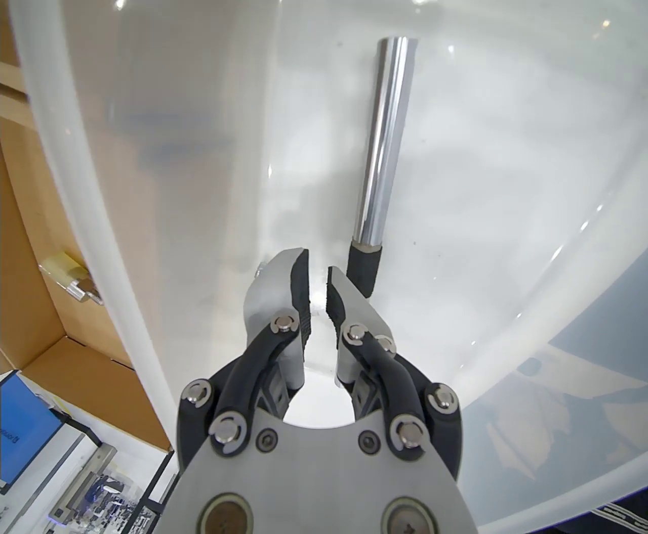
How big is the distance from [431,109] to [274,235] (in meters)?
0.11

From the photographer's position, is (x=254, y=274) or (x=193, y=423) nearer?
(x=193, y=423)

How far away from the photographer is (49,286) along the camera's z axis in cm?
24.8

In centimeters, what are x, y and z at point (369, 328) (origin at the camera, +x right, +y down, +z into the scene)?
(2.1, 2.2, 9.4)

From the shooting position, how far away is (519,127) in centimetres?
10.2

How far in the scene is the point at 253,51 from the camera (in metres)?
0.11

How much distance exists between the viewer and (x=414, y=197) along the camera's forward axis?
12.9cm

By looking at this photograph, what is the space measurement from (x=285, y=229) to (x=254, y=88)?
0.08 metres

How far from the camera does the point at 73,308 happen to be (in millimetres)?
257

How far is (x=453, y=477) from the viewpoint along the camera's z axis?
5.7 cm

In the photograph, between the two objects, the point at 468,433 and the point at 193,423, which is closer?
the point at 193,423

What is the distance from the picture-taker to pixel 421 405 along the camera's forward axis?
0.07 meters

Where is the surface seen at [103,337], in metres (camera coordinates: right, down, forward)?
(-0.250, 0.076, 0.272)

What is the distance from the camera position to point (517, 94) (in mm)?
96

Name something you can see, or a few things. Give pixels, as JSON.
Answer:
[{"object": "white bin", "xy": [76, 166]}]

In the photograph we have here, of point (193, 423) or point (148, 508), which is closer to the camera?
point (193, 423)

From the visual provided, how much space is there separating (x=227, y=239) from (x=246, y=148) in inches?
2.38

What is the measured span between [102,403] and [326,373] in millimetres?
263
